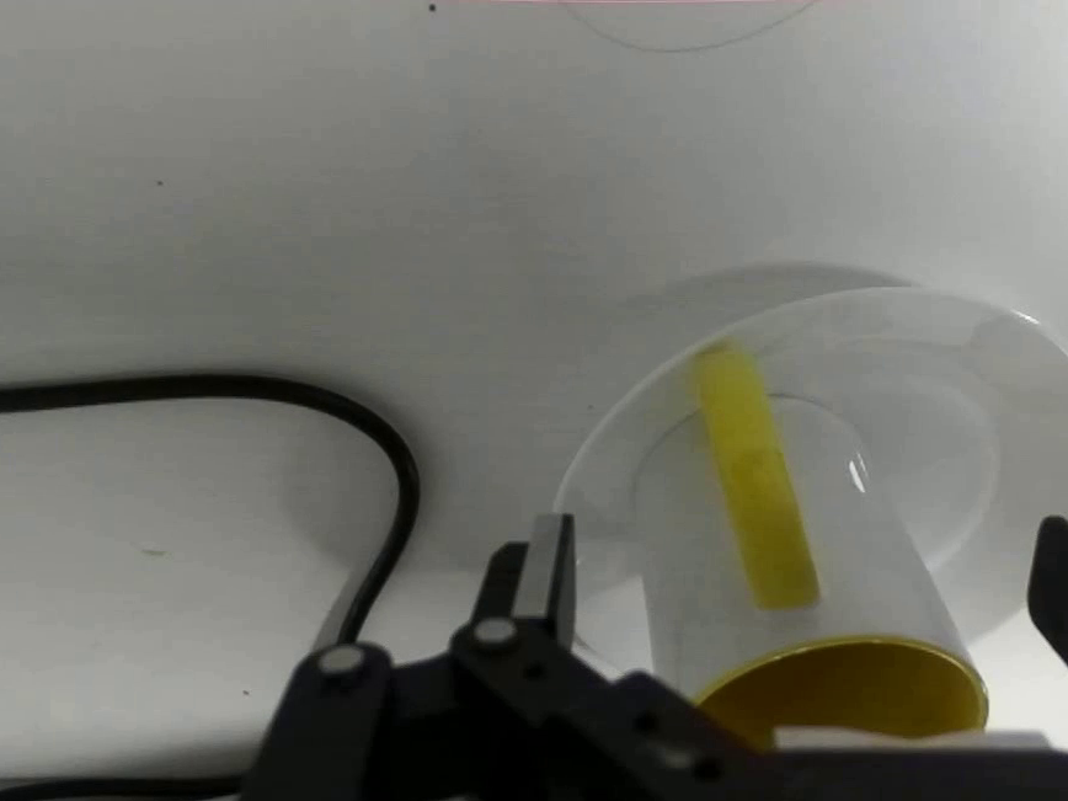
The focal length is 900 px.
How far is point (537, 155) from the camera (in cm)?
22.1
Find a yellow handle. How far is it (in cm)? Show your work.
Location: (763, 492)
Opposite edges: (718, 488), (788, 468)
Apparent size = √((788 − 718)² + (488 − 468)²) = 73 px
True size ≈ 1.6 cm
Distance from the camera = focal length × true size ÷ apparent size = 900 × 1.6 ÷ 73 = 19.7 cm
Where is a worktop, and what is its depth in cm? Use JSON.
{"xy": [166, 259], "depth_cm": 22.6}
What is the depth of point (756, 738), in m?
0.26
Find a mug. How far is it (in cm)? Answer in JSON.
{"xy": [866, 580], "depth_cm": 21.0}
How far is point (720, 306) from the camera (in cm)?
25.2
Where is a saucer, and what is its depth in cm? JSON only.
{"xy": [1046, 420], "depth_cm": 28.6}
